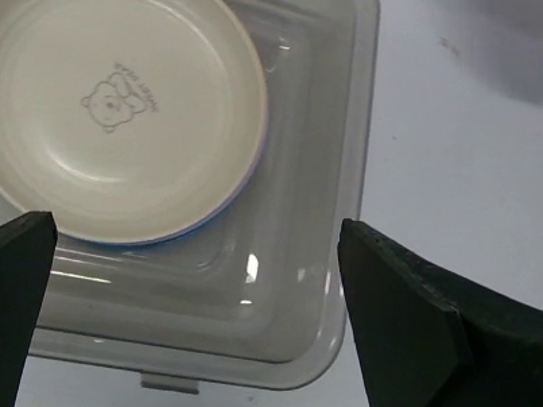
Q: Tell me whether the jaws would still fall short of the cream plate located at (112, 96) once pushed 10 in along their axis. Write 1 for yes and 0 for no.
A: 0
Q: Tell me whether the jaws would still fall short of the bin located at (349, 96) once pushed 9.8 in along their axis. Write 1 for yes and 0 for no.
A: 0
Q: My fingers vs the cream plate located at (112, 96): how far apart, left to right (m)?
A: 0.066 m left.
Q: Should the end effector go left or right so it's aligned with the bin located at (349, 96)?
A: Right.
